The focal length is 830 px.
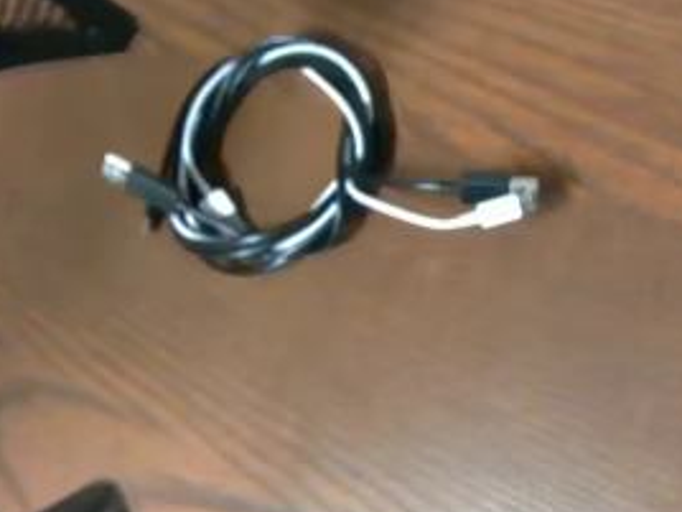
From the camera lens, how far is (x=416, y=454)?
14.09 inches

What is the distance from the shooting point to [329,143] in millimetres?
424

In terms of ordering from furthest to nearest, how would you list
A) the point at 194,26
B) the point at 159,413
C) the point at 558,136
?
1. the point at 194,26
2. the point at 159,413
3. the point at 558,136

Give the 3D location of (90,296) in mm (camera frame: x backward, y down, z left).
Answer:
(-478, 22, 131)

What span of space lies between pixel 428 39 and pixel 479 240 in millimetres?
110

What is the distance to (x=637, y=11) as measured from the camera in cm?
35.7

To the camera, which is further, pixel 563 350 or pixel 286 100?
pixel 286 100

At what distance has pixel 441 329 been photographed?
0.367 m

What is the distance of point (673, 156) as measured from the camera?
332 millimetres

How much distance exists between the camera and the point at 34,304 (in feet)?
1.632

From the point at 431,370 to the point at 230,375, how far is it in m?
0.107

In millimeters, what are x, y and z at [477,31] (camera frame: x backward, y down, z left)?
(-398, -109, -67)

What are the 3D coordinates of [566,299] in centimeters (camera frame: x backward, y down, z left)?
(-34.1, 1.8, -9.6)

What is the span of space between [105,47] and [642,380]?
24.0cm

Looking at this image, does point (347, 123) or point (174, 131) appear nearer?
point (347, 123)

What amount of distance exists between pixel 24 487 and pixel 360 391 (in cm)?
20.1

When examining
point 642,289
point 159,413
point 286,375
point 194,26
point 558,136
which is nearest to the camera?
point 642,289

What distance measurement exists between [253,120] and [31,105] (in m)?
0.166

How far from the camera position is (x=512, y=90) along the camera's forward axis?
37.9cm

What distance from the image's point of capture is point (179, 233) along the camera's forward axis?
43.4 centimetres

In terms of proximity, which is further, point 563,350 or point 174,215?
point 174,215

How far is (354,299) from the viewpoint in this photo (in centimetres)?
39.3
